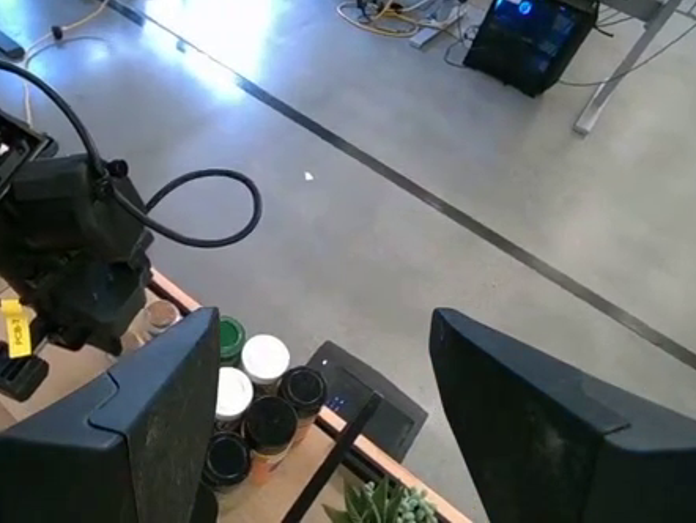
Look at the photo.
Please say whether the small jar located at (265,352) lies to the right of the robot's hand. Yes or no?
no
Along the viewing direction, how far away is the small jar located at (265,352)? Reply in plain English.
I'd estimate 47.6 centimeters.
Before grasping, in my camera's picture, do I need to go up or down to point straight at the small jar located at (265,352)? Reply in plain English.
Camera frame says down.
